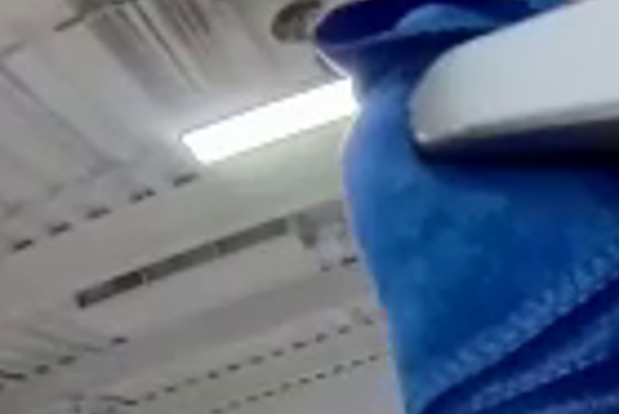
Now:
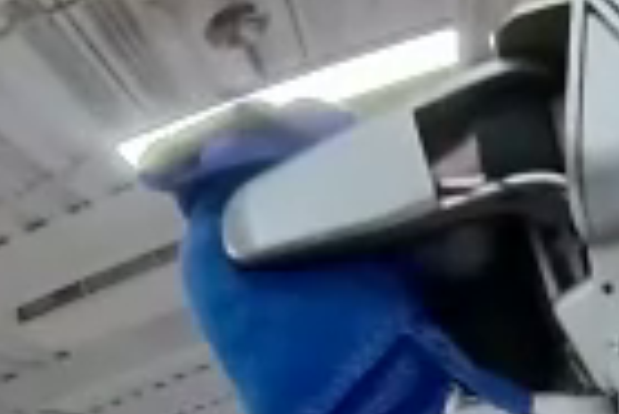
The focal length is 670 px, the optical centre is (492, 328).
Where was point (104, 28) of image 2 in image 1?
[172, 20]
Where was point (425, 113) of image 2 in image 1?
moved
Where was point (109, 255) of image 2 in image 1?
[171, 244]
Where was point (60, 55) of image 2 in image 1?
[127, 46]
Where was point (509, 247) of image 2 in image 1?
moved
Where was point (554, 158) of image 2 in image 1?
moved
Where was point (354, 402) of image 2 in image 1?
moved
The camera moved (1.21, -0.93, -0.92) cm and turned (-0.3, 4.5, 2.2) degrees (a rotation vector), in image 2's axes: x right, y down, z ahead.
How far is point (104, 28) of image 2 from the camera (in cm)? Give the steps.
Same point in image 1: (172, 20)
Lens distortion: too large to triangulate
Depth: about 207.3 cm
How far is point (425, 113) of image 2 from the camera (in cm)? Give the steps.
Same point in image 1: it moved, so can't triangulate
Depth: about 17.3 cm
